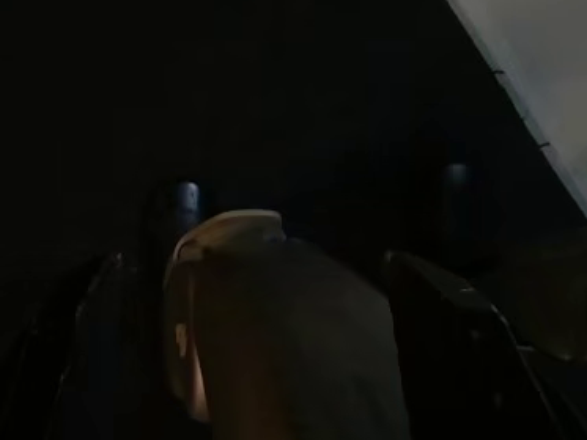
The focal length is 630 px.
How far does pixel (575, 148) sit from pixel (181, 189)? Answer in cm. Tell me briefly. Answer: Between pixel (181, 189) and pixel (575, 148), the distance is 43.2 cm.
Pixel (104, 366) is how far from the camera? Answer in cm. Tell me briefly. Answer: The range from the camera to pixel (104, 366) is 9.2 cm.
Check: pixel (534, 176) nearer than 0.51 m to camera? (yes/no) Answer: No.
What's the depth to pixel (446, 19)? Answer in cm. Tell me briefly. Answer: In camera coordinates, pixel (446, 19) has a depth of 67.0 cm.
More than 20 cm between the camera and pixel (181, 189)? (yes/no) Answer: Yes.
